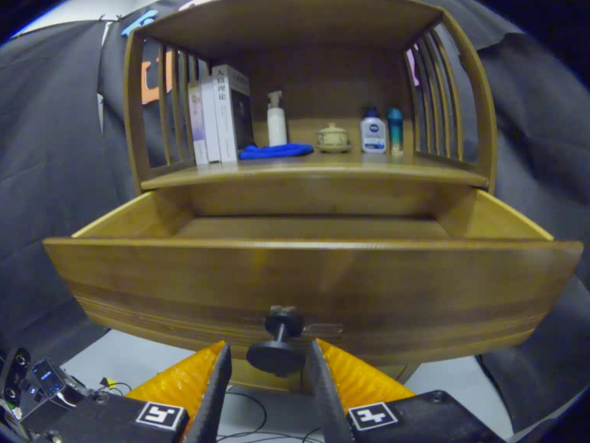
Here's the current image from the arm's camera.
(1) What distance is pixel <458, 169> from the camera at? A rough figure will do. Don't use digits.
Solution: Thirty-three centimetres
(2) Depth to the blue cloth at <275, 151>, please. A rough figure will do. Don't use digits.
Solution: Fifty centimetres
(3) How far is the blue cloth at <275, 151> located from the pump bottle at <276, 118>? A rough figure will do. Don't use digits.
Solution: Thirteen centimetres
